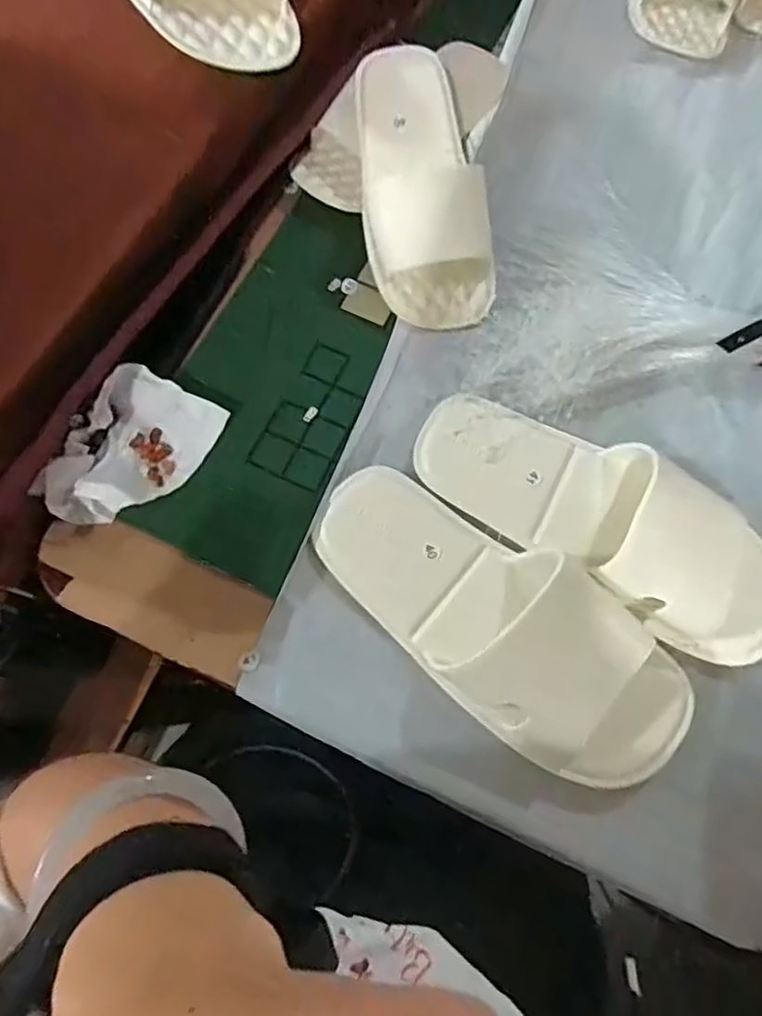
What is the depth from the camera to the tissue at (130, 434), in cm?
44.7
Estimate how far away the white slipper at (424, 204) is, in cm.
49.4
